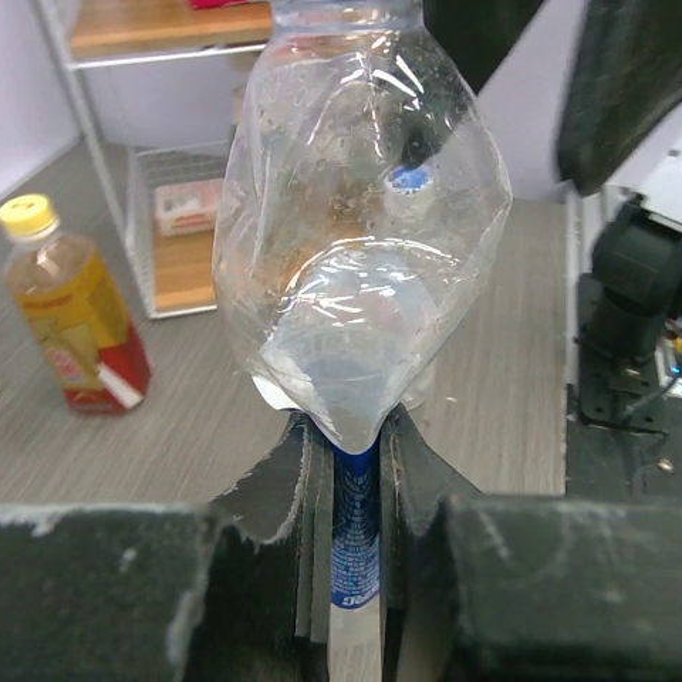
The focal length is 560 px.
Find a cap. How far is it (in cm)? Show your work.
Pixel: (27, 216)
Endpoints: (5, 229), (52, 205)
Size in pixels = √((52 − 5)² + (229 − 205)²) = 53 px
Physical size ≈ 3.2 cm
Depth = focal length × physical size ÷ size in pixels = 560 × 3.2 ÷ 53 = 33.8 cm
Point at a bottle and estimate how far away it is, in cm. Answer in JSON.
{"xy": [61, 284], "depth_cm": 37.5}
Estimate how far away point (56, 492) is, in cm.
41.8
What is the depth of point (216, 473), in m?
0.431
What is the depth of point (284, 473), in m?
0.093
